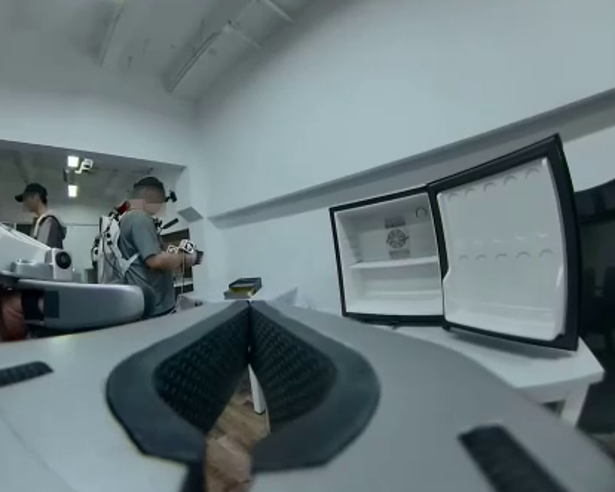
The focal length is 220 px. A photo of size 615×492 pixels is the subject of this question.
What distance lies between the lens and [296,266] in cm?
185.3

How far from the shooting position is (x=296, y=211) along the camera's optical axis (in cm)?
178.8

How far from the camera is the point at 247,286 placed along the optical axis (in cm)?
163.8

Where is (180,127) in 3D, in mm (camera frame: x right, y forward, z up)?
(-1470, 2110, 1384)

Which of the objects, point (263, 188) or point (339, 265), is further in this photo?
point (263, 188)

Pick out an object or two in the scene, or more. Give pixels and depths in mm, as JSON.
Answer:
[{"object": "shelf", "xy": [392, 263], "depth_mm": 919}]

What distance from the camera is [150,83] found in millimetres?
1747

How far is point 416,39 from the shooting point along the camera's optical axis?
1031 mm

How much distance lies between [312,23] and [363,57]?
64.6cm

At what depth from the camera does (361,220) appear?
111.9 cm

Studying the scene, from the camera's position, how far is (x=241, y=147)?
1.958m

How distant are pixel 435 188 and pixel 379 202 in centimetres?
22.2

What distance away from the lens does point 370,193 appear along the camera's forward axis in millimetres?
1460

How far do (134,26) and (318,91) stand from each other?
75.33 inches

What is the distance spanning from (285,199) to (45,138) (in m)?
2.277

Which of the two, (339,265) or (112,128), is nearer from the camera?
(339,265)

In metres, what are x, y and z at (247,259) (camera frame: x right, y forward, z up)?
(-0.578, 2.176, -0.143)

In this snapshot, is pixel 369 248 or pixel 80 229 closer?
pixel 369 248
